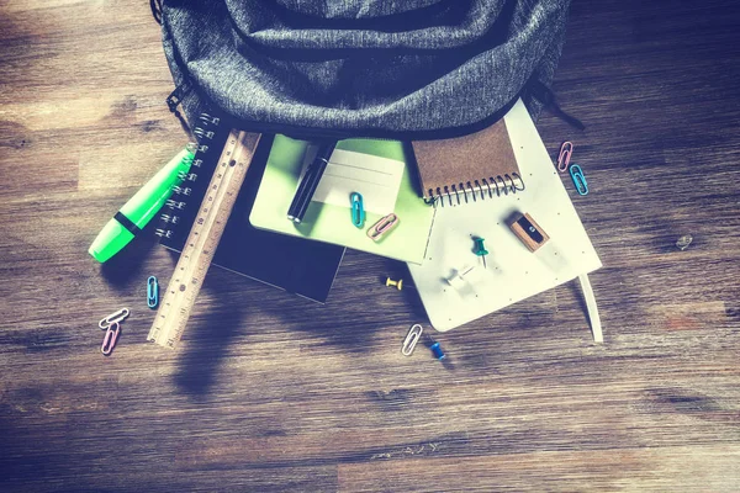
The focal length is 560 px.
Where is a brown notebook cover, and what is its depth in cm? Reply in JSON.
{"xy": [469, 165], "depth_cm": 45.8}
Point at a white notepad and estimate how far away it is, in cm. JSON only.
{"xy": [500, 242], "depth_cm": 47.9}
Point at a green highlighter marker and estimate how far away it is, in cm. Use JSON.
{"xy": [139, 208], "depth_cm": 50.5}
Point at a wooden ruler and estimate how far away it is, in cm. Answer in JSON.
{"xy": [204, 238], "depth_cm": 47.2}
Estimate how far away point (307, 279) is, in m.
0.493
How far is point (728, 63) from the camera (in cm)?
51.3
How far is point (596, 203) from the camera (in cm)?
51.4
